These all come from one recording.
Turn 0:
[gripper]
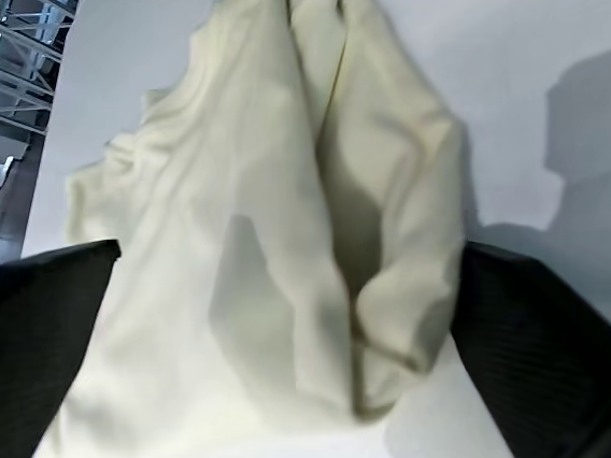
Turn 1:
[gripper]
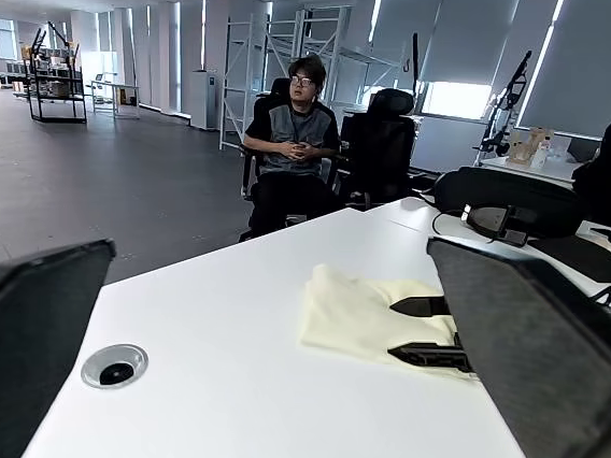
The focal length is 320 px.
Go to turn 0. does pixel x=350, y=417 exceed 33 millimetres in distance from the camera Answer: Yep
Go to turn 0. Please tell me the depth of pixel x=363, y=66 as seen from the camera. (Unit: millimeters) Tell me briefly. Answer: 111 millimetres, roughly.
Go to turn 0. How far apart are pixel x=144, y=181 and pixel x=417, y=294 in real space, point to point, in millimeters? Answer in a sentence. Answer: That's roughly 190 millimetres.
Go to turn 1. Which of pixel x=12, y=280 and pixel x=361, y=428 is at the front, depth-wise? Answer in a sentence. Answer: Pretty sure it's pixel x=12, y=280.
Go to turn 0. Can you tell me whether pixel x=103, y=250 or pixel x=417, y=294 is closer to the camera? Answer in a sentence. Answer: Pixel x=417, y=294 is in front.
